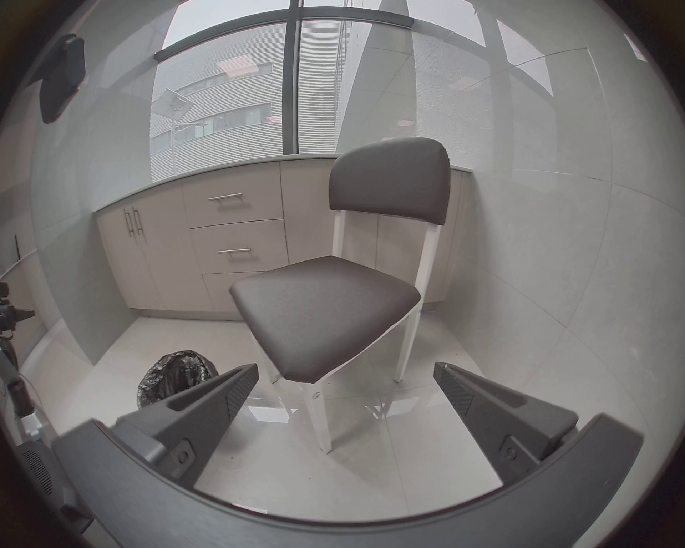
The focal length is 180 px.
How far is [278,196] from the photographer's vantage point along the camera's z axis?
0.65m

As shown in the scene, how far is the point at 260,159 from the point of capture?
0.58 m

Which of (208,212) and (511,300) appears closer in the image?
(511,300)

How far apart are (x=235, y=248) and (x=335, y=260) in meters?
0.46

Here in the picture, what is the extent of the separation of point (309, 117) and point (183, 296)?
1.24 m

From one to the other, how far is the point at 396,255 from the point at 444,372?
757 mm

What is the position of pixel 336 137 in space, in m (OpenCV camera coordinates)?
(-0.041, -0.814, 0.952)

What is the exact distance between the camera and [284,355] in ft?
0.80

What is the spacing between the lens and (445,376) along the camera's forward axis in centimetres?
7.7

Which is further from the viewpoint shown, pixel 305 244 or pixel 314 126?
pixel 314 126

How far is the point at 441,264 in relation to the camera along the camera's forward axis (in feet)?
2.75

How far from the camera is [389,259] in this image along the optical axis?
806 mm

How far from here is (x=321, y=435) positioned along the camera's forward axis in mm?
343

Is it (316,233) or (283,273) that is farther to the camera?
(316,233)

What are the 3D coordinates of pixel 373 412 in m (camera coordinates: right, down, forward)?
(0.104, 0.476, 0.540)

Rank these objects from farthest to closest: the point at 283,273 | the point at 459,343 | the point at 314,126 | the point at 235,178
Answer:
the point at 314,126, the point at 459,343, the point at 235,178, the point at 283,273

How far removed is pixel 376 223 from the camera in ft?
2.40

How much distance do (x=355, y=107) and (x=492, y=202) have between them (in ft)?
3.08

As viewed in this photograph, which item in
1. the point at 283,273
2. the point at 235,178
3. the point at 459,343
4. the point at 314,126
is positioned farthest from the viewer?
the point at 314,126

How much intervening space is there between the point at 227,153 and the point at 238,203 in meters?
0.67

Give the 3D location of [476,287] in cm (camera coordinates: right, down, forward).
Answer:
(58.5, 5.6, 70.0)

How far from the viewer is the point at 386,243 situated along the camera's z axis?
2.537 feet

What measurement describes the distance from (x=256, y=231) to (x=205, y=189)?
28.0 centimetres
